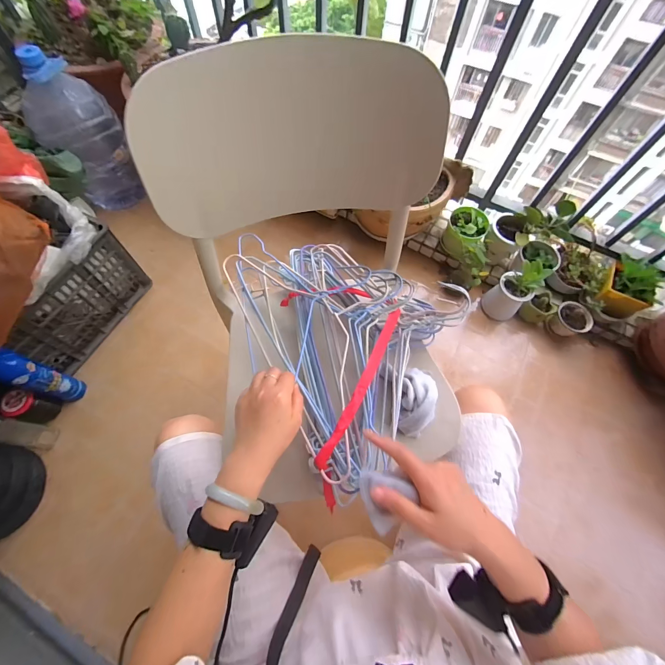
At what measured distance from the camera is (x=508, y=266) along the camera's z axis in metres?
1.040

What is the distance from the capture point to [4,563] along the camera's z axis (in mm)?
700

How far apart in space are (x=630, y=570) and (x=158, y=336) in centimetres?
139.7

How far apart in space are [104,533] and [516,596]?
2.835 feet

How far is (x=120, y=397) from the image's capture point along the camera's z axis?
89.0cm

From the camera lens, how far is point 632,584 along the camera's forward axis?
784 mm

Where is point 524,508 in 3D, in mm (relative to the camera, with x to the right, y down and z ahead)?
(505, 462, 847)

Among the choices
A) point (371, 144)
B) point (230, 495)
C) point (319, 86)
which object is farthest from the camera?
point (371, 144)

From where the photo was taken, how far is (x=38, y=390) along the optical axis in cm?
75.3

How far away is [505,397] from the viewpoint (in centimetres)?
94.3

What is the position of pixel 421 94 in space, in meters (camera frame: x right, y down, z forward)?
(0.102, -0.272, 0.368)

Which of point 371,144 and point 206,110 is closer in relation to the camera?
point 206,110

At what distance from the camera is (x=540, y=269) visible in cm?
87.4

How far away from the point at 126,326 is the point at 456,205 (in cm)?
112.3

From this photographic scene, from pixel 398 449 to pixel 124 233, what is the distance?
113.9 cm

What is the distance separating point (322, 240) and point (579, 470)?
1.050 meters

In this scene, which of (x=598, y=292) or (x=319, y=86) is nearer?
(x=319, y=86)

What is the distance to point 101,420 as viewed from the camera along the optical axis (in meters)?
0.860

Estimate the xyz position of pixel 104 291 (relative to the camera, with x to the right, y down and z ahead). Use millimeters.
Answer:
(-629, -114, 888)

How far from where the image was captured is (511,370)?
0.979m

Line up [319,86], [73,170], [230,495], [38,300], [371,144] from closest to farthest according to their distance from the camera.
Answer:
[230,495] < [319,86] < [371,144] < [38,300] < [73,170]

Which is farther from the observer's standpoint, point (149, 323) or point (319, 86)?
point (149, 323)

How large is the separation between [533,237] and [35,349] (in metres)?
1.453
